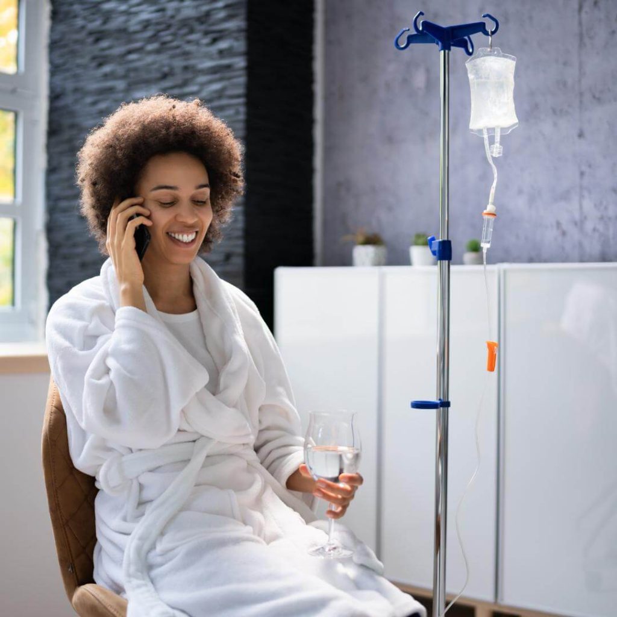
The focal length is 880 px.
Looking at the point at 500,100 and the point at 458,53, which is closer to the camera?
the point at 500,100

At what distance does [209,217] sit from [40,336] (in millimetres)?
2605

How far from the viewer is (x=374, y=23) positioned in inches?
154

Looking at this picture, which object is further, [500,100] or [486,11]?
[486,11]

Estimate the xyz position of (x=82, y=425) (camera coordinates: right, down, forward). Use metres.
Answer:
(-0.44, 0.23, 1.74)

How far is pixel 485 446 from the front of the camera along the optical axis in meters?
3.10

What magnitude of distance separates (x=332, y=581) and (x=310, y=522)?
1.07 feet

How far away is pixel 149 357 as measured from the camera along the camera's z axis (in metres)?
1.75

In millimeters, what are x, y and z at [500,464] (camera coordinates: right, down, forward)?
(664, 541, 3062)

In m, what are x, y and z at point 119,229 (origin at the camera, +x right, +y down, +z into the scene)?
(-0.40, -0.17, 1.88)

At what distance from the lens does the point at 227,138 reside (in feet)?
6.92

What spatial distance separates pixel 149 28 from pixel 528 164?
5.88 feet

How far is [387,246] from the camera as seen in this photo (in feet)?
12.7

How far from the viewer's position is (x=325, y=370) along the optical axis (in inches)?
137

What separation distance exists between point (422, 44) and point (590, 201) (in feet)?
3.47

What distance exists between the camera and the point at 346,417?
155 cm

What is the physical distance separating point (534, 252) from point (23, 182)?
2468mm

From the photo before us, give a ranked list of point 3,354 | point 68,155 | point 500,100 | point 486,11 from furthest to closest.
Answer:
point 68,155, point 486,11, point 3,354, point 500,100

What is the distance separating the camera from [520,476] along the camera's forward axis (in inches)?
119

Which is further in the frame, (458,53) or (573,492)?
(458,53)

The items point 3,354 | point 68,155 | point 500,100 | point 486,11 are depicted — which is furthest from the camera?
point 68,155

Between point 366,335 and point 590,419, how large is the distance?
2.90 ft

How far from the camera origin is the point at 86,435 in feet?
5.95
